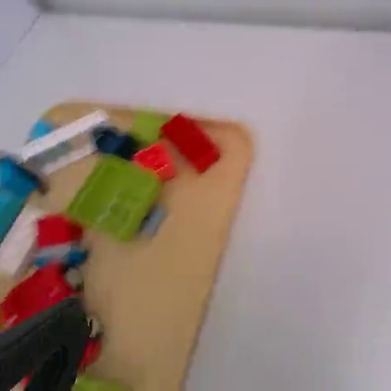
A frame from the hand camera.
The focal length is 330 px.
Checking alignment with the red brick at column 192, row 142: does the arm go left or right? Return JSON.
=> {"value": "left"}
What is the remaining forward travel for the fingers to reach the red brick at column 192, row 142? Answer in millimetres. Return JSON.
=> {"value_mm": 246}
